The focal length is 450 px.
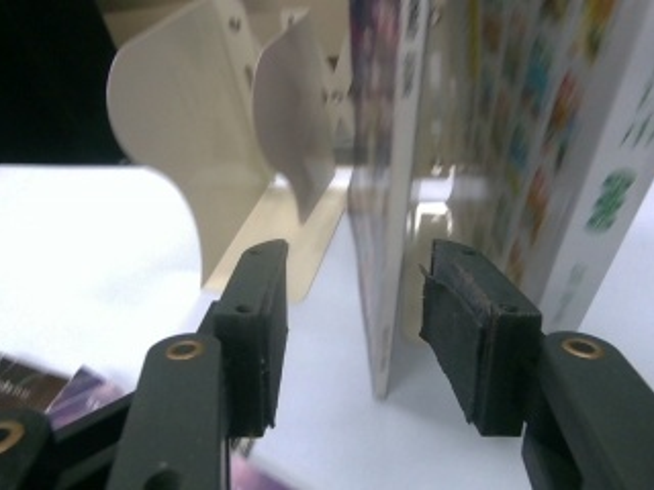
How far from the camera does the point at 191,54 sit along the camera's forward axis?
0.304 m

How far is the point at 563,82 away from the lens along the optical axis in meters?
0.146

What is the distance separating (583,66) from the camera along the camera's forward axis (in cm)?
13.2

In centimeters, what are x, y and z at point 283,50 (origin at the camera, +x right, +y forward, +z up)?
(-2.8, 27.9, 12.3)

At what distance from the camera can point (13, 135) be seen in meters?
1.390

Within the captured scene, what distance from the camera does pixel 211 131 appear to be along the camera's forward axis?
33.7 cm

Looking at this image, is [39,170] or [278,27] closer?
[278,27]

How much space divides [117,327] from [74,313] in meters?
0.048

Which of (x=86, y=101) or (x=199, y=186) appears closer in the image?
(x=199, y=186)

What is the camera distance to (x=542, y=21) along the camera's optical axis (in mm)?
162

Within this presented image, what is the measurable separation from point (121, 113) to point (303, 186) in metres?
0.134

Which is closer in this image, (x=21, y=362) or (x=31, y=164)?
(x=21, y=362)

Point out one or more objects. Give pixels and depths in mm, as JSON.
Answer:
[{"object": "bookend", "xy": [223, 154], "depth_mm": 355}, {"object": "white patterned book", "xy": [589, 133], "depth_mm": 122}]

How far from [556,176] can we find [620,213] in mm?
27

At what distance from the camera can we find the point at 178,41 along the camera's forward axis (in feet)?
0.955

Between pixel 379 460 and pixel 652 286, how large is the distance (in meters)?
0.204

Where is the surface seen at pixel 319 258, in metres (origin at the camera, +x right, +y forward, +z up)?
(-0.006, 0.347, -0.010)

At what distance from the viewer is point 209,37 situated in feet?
1.055
